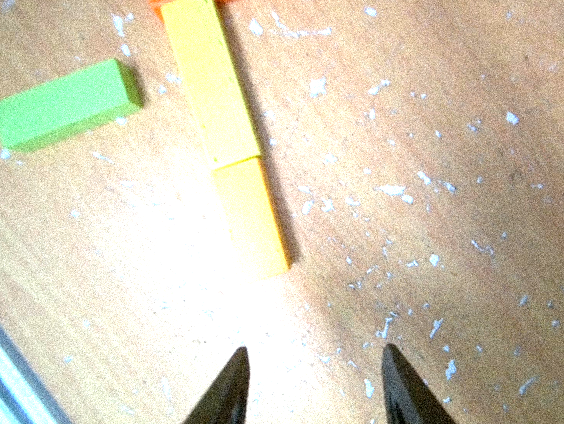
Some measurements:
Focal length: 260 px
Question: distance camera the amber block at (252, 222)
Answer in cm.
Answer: 14.2 centimeters.

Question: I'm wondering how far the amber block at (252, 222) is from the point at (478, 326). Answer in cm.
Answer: 14.3 centimeters.

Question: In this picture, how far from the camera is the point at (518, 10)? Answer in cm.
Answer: 14.0 centimeters.

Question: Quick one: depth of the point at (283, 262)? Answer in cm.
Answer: 14.1 centimeters.

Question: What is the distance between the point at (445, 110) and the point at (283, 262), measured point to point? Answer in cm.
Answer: 12.5 centimeters.

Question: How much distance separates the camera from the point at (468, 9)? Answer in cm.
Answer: 14.4 centimeters.

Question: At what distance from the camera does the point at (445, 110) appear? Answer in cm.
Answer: 14.5 centimeters.

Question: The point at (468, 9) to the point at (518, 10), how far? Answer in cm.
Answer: 3.0 centimeters.

